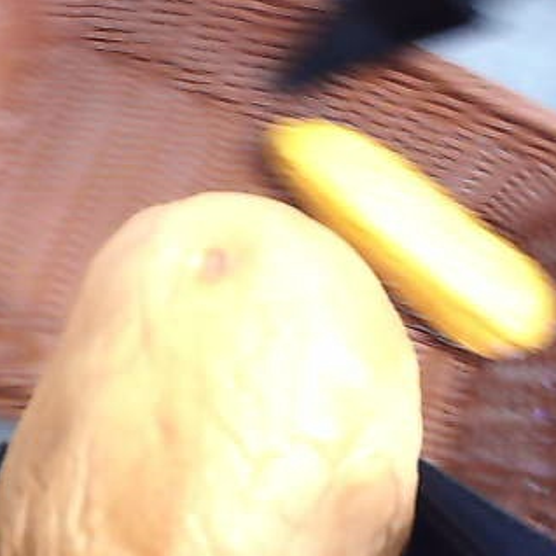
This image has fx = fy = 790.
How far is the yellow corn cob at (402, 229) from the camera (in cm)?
36.3
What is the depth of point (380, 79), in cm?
37.1
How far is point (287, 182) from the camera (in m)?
0.384
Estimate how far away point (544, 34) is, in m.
0.545
